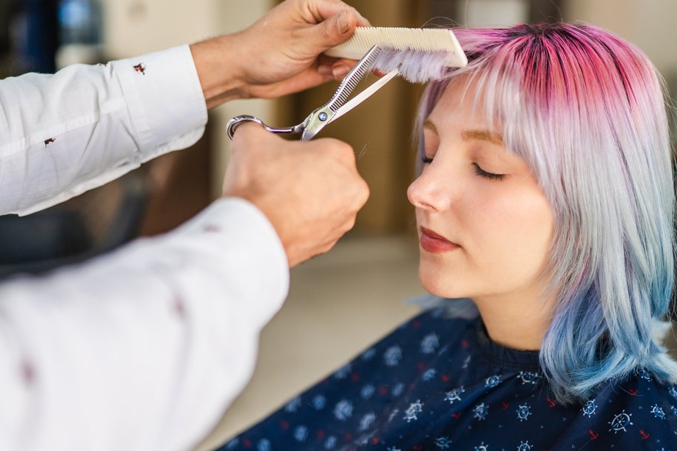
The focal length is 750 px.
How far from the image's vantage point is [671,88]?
3.36 m

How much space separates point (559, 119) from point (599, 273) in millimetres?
230

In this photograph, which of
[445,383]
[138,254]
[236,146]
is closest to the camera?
[138,254]

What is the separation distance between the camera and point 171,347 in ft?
1.85

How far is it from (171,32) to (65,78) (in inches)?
112

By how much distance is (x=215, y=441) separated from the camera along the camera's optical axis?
8.48 feet

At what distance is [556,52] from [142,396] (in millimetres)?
732

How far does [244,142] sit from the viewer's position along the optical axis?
759 millimetres

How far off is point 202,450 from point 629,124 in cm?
198

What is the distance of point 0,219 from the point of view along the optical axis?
2.10 meters

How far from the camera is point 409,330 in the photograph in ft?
4.68

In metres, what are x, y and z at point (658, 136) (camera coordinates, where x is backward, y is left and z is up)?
(-1.05, -0.45, 0.13)

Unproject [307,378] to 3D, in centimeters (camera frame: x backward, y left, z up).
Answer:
(-301, 12, -61)

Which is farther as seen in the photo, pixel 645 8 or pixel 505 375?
pixel 645 8

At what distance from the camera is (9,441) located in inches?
19.6

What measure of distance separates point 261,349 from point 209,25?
5.46 feet

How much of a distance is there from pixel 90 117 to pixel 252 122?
31 cm

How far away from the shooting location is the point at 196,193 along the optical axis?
128 inches

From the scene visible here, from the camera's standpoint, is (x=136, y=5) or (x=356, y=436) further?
(x=136, y=5)

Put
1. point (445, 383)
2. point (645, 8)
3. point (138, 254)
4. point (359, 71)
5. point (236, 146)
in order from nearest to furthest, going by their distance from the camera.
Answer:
point (138, 254)
point (236, 146)
point (359, 71)
point (445, 383)
point (645, 8)

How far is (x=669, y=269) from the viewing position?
1088 mm

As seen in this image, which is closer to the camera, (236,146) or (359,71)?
(236,146)

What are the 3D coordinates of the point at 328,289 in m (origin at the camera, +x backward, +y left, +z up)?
(-4.07, 0.05, -0.35)
